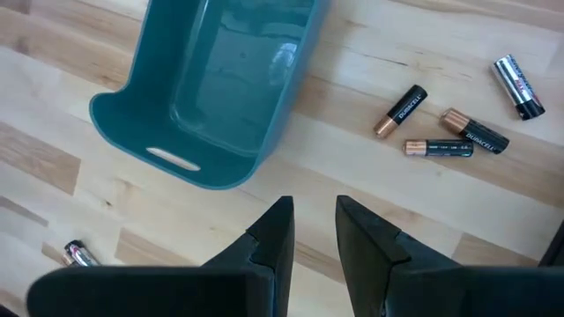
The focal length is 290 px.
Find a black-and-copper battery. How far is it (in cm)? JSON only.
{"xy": [414, 97], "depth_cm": 22.1}
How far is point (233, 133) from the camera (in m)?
0.270
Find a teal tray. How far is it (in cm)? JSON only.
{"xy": [195, 117], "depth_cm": 27.7}
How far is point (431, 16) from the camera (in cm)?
22.5
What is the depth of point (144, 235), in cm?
30.9
